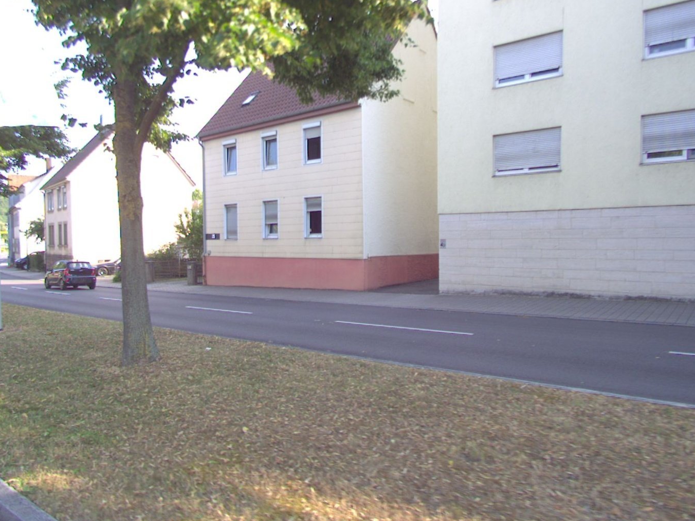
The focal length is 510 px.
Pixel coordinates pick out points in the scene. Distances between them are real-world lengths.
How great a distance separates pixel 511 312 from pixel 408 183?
945 cm

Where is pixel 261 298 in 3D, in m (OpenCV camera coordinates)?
(-3.11, 1.36, 18.46)

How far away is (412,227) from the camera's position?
21.7 meters

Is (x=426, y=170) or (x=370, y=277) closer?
(x=370, y=277)

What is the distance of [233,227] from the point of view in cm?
2319

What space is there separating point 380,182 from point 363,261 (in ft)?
10.3

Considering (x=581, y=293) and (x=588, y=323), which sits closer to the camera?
(x=588, y=323)

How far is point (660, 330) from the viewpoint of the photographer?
10.5 metres

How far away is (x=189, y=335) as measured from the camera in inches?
348

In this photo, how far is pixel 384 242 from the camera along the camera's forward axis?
20.0m

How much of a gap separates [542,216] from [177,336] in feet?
36.9

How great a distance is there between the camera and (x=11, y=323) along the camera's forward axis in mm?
10404

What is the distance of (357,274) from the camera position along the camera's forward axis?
19016 millimetres

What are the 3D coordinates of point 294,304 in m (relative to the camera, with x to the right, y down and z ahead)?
(-1.72, 1.39, 16.35)

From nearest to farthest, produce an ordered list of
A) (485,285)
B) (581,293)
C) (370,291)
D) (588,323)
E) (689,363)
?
(689,363) < (588,323) < (581,293) < (485,285) < (370,291)

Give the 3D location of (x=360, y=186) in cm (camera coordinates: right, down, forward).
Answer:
(44, -265, 1890)

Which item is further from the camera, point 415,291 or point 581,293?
point 415,291

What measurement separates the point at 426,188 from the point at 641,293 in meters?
10.3

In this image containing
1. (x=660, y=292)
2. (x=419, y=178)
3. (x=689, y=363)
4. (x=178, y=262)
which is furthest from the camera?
(x=178, y=262)

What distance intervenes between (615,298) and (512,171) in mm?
4485

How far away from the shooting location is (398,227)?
68.3ft

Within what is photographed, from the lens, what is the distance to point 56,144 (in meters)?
15.0

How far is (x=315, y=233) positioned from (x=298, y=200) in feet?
8.69
